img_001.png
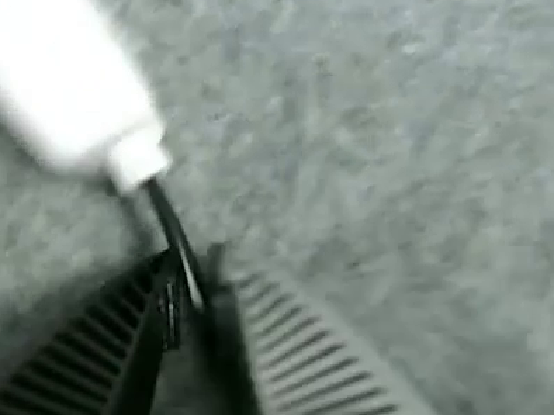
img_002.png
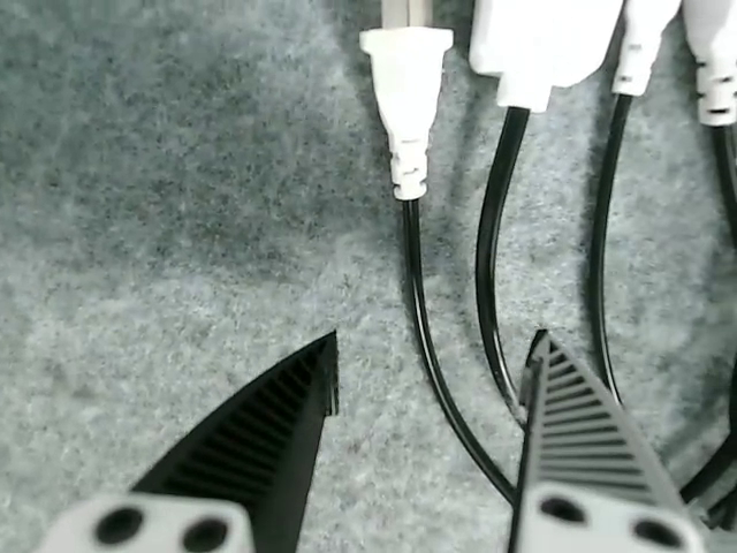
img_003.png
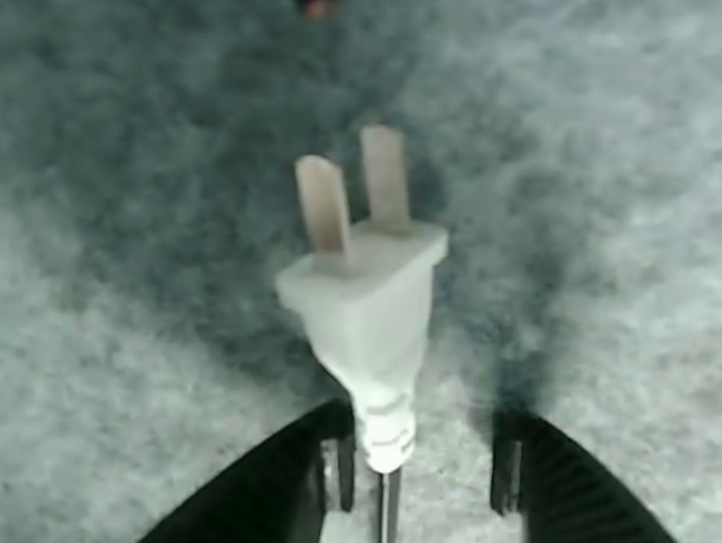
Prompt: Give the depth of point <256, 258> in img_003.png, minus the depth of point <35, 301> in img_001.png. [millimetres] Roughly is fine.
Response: -23 millimetres

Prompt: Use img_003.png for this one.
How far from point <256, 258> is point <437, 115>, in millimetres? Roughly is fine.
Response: 34 millimetres

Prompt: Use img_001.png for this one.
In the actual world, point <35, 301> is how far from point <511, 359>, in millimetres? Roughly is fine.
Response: 90 millimetres

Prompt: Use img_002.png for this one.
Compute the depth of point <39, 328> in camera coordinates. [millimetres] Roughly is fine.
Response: 142 millimetres

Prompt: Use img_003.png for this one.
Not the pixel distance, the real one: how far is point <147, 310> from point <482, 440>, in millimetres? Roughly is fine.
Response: 58 millimetres

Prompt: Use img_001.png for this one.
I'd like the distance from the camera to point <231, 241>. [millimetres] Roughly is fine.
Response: 122 millimetres

